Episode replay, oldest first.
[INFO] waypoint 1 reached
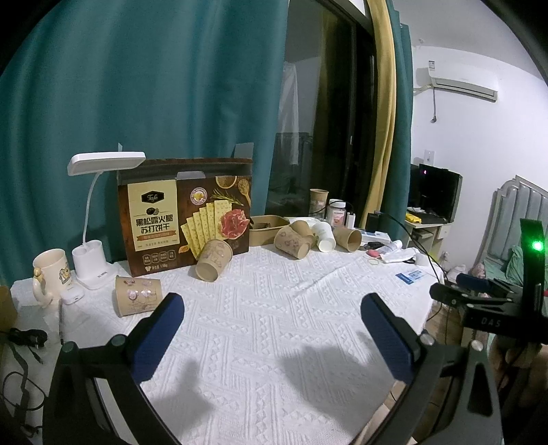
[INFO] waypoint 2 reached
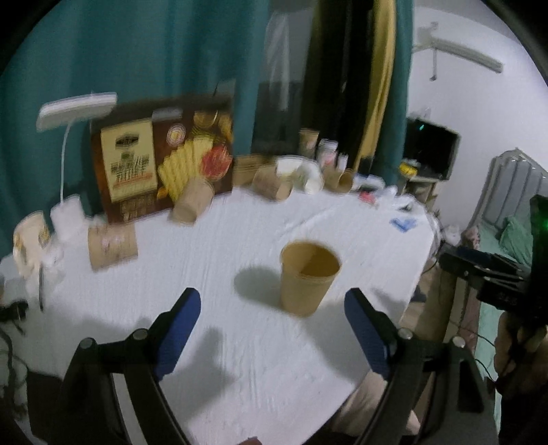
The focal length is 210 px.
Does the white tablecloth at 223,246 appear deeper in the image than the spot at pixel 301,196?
no
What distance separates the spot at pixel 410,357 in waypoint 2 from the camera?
approx. 5.4 centimetres
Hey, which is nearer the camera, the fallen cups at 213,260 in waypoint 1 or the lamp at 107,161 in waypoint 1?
the lamp
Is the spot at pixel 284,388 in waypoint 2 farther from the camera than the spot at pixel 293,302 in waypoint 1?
no
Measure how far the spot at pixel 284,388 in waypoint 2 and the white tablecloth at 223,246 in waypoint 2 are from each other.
approx. 25.6 centimetres
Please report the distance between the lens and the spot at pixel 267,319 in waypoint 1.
approx. 35.7 centimetres
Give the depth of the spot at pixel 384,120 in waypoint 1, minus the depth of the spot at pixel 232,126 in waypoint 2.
47.0 centimetres
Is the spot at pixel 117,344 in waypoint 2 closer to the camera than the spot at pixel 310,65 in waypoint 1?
yes
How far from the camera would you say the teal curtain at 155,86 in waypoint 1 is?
approx. 37.5 centimetres
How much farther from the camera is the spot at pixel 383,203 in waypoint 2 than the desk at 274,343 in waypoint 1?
25.6 centimetres
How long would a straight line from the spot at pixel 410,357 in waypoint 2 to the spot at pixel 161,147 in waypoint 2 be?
approx. 48.4 centimetres
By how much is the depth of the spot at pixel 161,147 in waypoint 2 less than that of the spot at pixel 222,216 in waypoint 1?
14.3 centimetres
